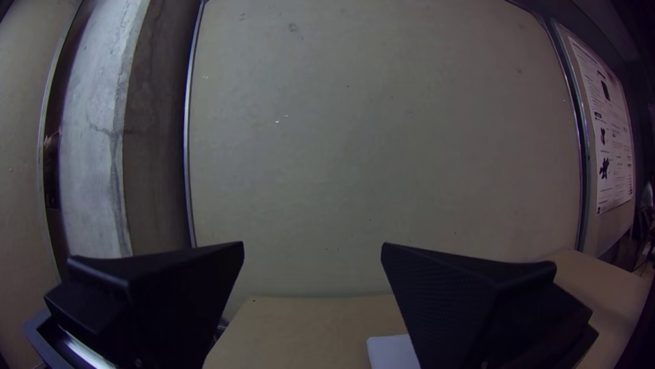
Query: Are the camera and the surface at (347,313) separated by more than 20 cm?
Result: Yes.
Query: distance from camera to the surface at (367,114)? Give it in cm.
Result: 56.5 cm.
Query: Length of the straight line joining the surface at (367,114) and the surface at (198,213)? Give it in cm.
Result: 52.6 cm.
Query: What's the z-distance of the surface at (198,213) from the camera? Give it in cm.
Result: 60.3 cm.
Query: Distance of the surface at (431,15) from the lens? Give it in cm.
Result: 52.8 cm.
